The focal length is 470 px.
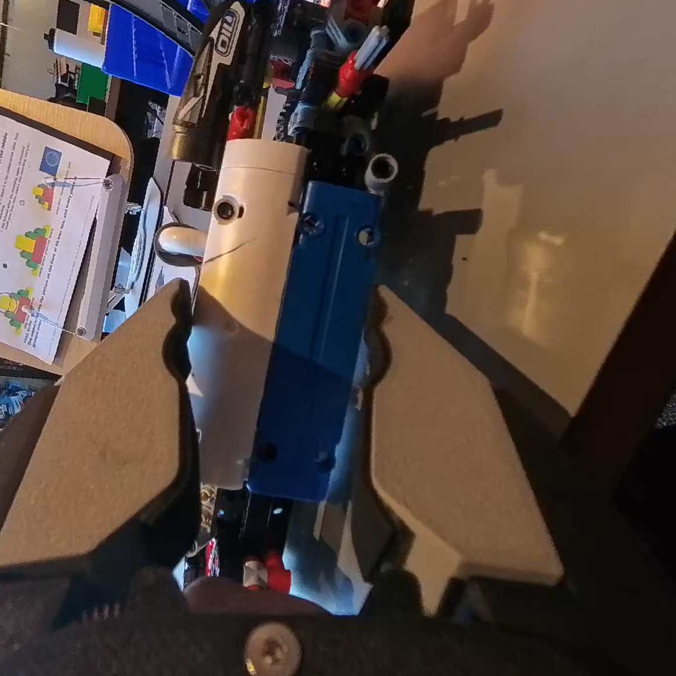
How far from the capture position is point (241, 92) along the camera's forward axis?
0.424 ft

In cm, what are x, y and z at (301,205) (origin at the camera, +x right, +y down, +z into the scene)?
(-1.1, -3.7, 12.7)

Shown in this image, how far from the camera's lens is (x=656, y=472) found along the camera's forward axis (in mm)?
209

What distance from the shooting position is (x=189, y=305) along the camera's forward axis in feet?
0.404

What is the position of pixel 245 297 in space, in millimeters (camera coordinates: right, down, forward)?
(-27, -12, 126)

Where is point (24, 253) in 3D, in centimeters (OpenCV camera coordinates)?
(-41.3, -11.2, 55.6)

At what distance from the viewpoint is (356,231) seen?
0.130m

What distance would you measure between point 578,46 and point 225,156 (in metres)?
0.094

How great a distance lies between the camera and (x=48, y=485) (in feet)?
0.221

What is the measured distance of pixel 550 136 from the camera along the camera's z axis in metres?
0.127

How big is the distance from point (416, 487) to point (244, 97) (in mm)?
115

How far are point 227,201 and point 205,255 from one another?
0.017 m

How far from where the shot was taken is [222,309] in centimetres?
12.6

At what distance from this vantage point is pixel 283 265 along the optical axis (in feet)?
0.415

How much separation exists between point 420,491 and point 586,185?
0.085m

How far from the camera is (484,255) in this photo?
139mm
